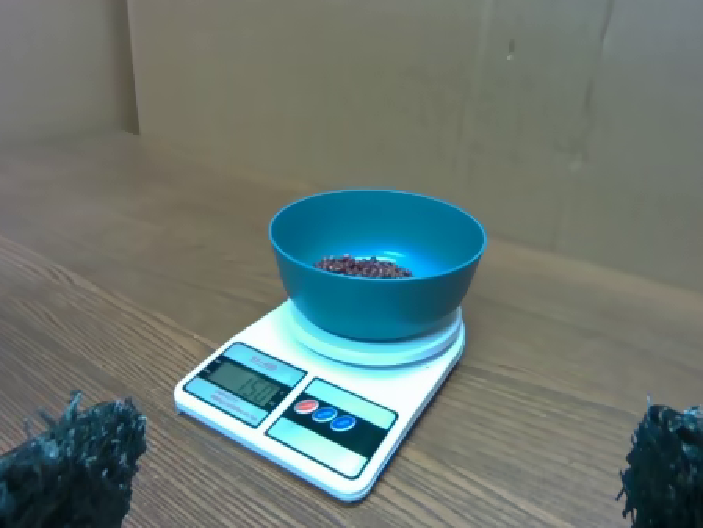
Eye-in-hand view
Please say distance from gripper finger tip until the blue bowl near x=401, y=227. Give it in cm.
Approximately 38.2 centimetres
Left/right offset of the white scale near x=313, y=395 with respect to the end effector, in cm?
5.4 centimetres left
Range to the white scale, in cm?
Approximately 34.2 centimetres
